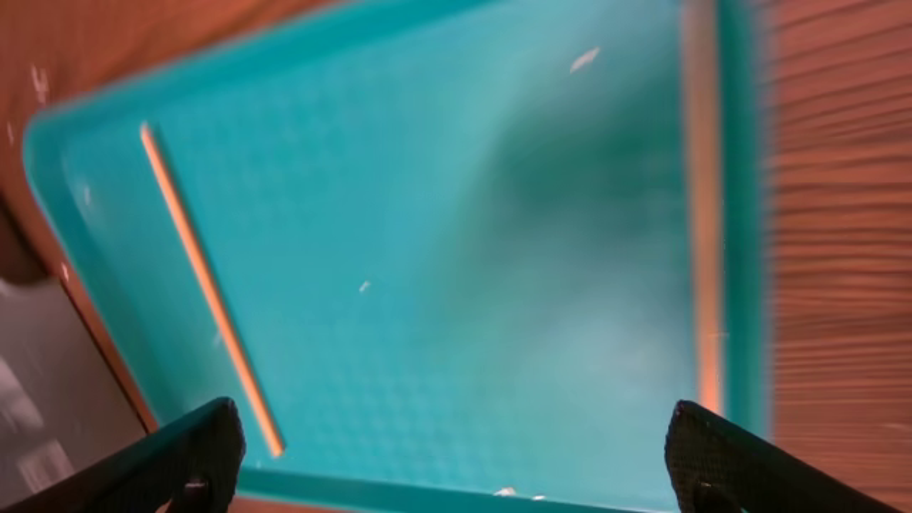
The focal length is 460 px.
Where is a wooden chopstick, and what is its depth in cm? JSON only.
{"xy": [163, 177], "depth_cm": 28.5}
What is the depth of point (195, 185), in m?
0.280
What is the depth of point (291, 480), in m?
0.357
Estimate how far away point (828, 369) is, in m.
0.202
